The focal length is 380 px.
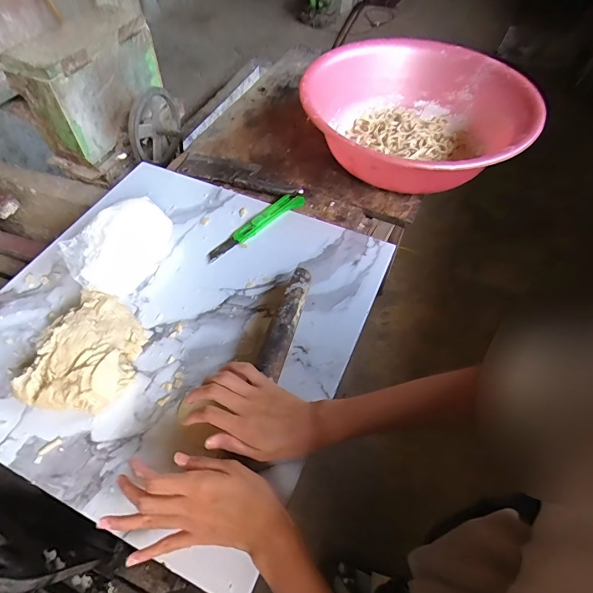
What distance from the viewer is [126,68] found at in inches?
38.56

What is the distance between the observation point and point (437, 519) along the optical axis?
117.0cm

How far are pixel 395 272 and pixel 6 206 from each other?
135.4cm

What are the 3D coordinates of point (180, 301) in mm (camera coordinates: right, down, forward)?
(-165, 7, 536)

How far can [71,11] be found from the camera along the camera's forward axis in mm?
1546

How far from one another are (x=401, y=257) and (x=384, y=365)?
49.3 cm

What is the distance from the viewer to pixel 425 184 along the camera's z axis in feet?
2.031

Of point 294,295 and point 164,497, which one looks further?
point 294,295

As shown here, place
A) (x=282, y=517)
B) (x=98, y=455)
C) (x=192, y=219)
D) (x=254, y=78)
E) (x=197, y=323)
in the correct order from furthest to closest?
(x=254, y=78), (x=192, y=219), (x=197, y=323), (x=98, y=455), (x=282, y=517)

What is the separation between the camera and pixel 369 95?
0.866 meters

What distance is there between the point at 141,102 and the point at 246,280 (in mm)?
695

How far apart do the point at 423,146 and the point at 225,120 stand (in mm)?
412

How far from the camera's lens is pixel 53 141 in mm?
934

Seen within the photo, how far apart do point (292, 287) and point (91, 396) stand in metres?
0.268

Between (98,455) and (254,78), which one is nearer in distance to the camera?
(98,455)

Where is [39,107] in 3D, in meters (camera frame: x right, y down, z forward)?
(-0.586, -0.432, 0.860)

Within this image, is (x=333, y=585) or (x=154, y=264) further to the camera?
(x=333, y=585)

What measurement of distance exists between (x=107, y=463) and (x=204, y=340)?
0.574 ft

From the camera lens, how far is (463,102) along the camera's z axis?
79.2 centimetres

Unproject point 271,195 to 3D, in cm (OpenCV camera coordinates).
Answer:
(-4.5, -17.9, 67.0)

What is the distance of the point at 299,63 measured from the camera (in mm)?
958

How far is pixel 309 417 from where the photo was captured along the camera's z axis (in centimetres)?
38.9

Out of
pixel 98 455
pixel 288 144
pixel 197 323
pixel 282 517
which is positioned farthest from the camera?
pixel 288 144
